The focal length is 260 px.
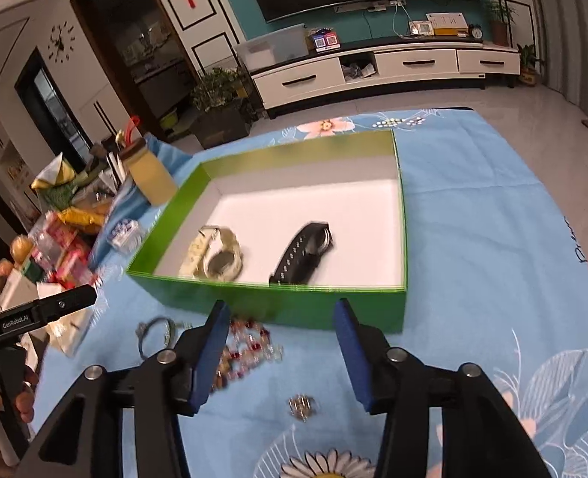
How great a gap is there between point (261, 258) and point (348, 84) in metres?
1.67

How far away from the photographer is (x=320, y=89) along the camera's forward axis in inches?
62.11

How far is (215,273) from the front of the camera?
0.28 m

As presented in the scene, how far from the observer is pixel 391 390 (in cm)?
6.4

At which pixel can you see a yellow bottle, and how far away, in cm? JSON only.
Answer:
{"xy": [151, 174], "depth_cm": 44.4}

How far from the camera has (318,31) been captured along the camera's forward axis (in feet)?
4.46

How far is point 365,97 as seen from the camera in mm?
1624

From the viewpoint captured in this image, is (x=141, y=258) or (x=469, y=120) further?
(x=469, y=120)

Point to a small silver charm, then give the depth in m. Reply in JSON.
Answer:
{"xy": [302, 407], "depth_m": 0.176}

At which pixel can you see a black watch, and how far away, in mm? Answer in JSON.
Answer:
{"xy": [305, 253], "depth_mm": 250}

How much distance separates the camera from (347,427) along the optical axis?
156 millimetres

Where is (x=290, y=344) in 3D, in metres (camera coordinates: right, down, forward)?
(-0.003, 0.092, 0.219)

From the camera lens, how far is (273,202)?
1.177 ft

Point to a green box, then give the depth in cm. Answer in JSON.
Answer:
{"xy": [288, 300], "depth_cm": 18.4}

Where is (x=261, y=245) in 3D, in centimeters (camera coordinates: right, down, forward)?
(-3.9, 0.7, 31.1)

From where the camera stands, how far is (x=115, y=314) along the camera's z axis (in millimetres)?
309

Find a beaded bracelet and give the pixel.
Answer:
[245, 354]

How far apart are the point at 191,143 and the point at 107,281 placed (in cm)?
201.9

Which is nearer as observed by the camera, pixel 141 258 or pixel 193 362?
pixel 193 362

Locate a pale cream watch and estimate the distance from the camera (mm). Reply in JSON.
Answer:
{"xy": [217, 255], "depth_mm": 301}

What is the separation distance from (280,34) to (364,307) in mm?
1779

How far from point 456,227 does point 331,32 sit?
172.7 cm

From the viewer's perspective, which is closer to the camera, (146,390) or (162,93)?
(146,390)
